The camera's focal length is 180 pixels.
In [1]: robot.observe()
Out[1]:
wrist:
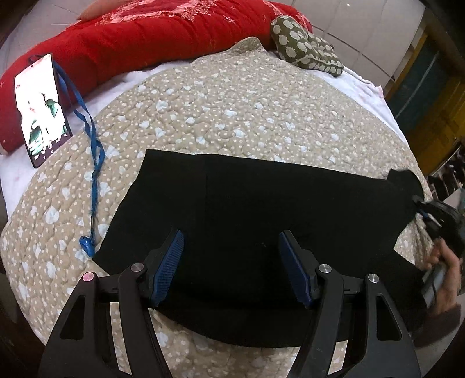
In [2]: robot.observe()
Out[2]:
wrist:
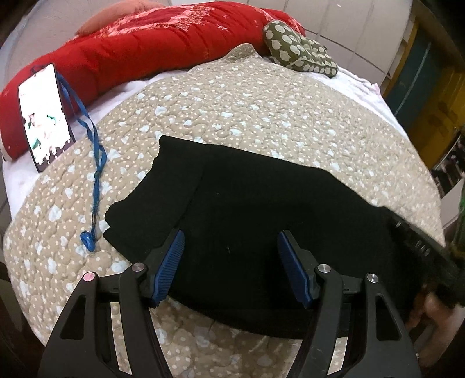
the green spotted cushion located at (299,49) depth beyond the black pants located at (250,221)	29.7 cm.
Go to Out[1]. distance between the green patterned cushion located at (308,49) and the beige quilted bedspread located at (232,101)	44.8 cm.
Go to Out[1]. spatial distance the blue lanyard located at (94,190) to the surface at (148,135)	9.0 cm.
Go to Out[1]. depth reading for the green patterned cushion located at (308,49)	41.2 cm.
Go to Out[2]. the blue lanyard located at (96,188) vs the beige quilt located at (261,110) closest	The blue lanyard.
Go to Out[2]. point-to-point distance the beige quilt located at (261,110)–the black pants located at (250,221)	20.3 cm.
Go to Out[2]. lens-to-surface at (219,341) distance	9.3 cm.
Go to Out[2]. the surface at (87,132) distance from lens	17.9 cm.
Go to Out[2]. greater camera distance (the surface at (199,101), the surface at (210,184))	The surface at (199,101).
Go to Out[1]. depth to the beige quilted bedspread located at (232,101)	24.8 cm.
